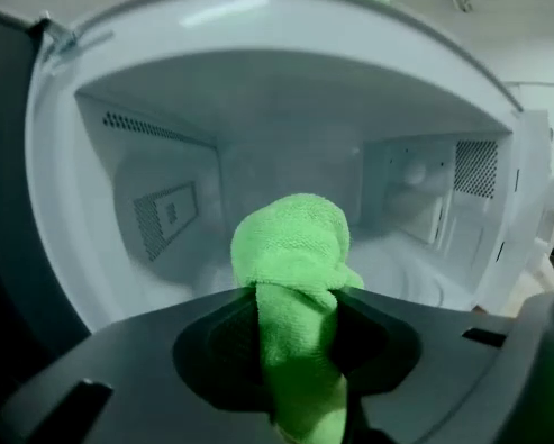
I'd like the distance from the camera to the green cloth at pixel (297, 281). Answer in cm. Answer in a sentence.
Answer: Relative to the camera, the green cloth at pixel (297, 281) sits at a depth of 7 cm.
Compare the depth of the surface at (289, 311) and the surface at (316, 141); which is closer to the camera? Answer in a sentence.
Answer: Of the surface at (289, 311) and the surface at (316, 141), the lower depth value goes to the surface at (289, 311).
depth from camera for the surface at (190, 243)
Answer in cm. Answer in a sentence.
Answer: The camera is separated from the surface at (190, 243) by 21 cm.
Estimate depth: the surface at (372, 232). Answer in cm. Answer in a sentence.
Answer: From where the picture was taken, the surface at (372, 232) is about 30 cm away.
Compute the depth of the surface at (363, 180) in camera coordinates. Answer in cm. Answer in a sentence.
Answer: The surface at (363, 180) appears at a camera distance of 31 cm.
At what distance from the camera does the surface at (284, 244) appear, in cm? Answer in a sentence.
Answer: The surface at (284, 244) has a depth from the camera of 8 cm.
Please tell me the depth of the surface at (191, 155) as seen from the camera. Answer in cm. Answer in a sentence.
Answer: The distance from the camera to the surface at (191, 155) is 20 cm.
I want to know how far the surface at (372, 232) is from the green cloth at pixel (297, 281). Answer in cm. Answer in a sentence.
Answer: distance from the surface at (372, 232) to the green cloth at pixel (297, 281) is roughly 29 cm
